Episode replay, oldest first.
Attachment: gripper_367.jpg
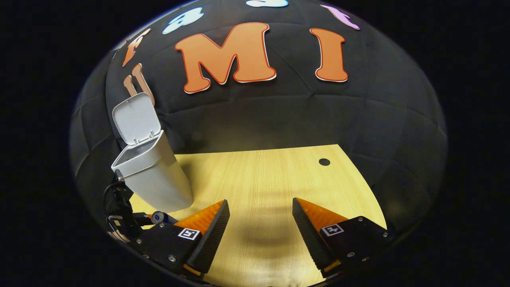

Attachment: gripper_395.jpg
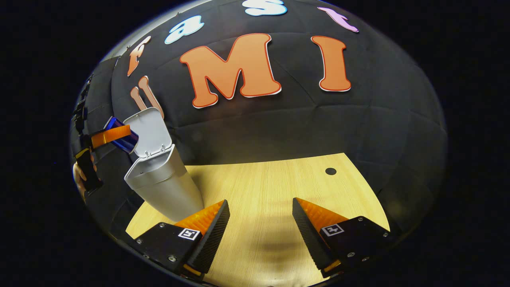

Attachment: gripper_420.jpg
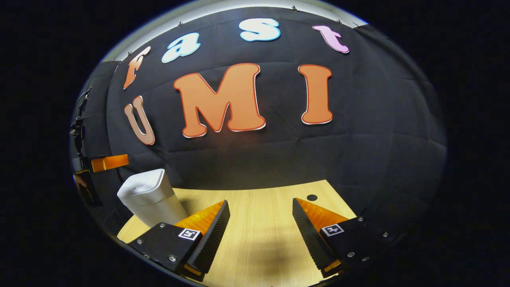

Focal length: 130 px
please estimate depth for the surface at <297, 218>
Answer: about 120 mm
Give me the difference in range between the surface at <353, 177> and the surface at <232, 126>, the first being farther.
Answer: about 113 mm
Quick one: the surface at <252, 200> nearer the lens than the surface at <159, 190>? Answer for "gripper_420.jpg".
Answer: no
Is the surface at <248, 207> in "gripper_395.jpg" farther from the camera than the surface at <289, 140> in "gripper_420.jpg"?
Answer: no
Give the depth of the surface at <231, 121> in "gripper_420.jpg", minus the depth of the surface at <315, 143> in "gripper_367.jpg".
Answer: -101 mm
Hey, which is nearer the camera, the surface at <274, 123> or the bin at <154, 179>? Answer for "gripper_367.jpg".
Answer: the bin at <154, 179>
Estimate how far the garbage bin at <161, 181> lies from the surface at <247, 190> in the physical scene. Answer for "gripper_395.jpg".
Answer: about 342 mm
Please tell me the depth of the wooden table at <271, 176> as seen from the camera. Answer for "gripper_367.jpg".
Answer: about 497 mm
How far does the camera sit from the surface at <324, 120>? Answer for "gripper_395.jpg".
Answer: about 470 mm
